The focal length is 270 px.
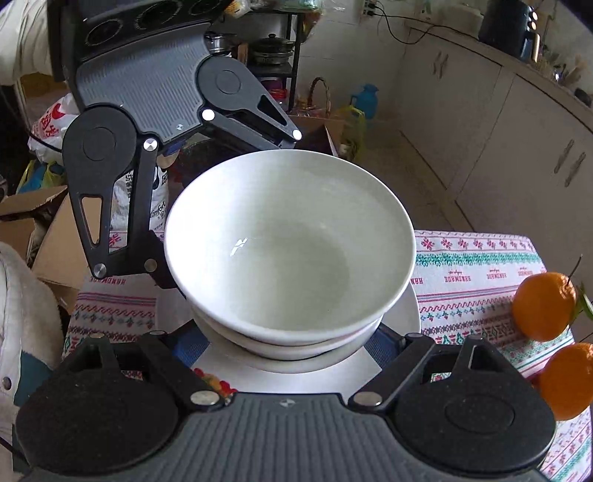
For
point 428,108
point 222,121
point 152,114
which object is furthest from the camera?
point 428,108

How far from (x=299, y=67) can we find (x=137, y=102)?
158.9 cm

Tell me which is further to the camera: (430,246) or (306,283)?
(430,246)

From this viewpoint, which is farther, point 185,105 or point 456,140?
point 456,140

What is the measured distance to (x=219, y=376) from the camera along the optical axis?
0.576 feet

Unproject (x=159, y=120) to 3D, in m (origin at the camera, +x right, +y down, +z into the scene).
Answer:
(-0.068, -0.071, 0.124)

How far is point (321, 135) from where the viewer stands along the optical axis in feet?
3.11

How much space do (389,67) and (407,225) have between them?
1759 millimetres

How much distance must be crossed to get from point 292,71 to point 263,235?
126.6cm

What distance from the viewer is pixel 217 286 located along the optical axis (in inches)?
5.25

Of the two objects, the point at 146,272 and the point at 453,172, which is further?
the point at 453,172

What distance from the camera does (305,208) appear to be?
155mm

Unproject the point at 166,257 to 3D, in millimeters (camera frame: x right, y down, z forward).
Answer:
(-41, 1, 89)

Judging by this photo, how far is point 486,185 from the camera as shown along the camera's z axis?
2.952 ft

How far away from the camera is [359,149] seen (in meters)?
1.12

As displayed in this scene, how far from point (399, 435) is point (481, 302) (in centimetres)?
27.8

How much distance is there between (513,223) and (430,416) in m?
1.11

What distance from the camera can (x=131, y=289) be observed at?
0.22 metres

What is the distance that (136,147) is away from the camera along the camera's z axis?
121mm

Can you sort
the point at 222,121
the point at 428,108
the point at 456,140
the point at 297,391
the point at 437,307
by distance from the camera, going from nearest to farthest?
the point at 222,121 < the point at 297,391 < the point at 437,307 < the point at 456,140 < the point at 428,108

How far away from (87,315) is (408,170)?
1.59m

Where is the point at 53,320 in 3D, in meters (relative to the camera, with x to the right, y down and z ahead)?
(-0.317, 0.090, 0.266)

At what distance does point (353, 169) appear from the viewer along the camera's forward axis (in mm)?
140
